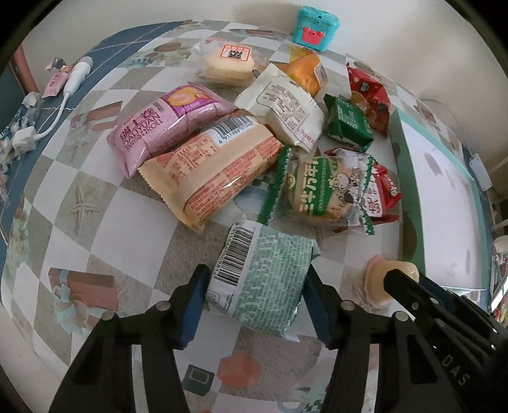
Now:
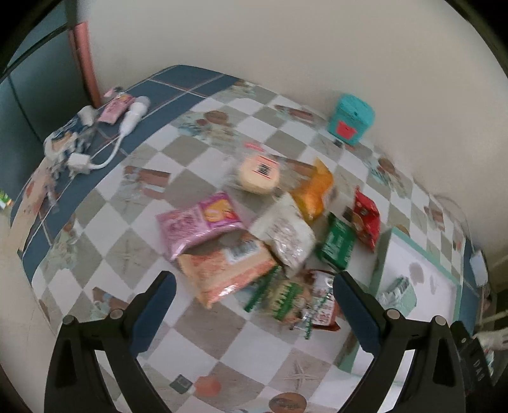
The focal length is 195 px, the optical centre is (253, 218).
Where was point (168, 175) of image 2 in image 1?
[120, 103]
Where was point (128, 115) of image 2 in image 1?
[72, 75]
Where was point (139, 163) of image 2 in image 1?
[86, 108]
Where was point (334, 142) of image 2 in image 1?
[302, 49]
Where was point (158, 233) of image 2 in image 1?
[113, 161]
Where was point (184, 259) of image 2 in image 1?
[148, 167]
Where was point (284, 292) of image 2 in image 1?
[311, 173]
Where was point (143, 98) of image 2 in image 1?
[86, 58]
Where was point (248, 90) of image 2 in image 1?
[198, 25]
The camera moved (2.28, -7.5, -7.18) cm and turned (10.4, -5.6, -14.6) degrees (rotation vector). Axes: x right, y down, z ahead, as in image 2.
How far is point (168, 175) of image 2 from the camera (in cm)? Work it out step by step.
Same point in image 1: (120, 103)
Lens distortion: too large to triangulate
Depth by eye ~ 27.7 cm
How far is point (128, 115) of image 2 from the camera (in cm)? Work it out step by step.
Same point in image 1: (72, 75)
Lens distortion: too large to triangulate
Depth by eye ~ 29.4 cm
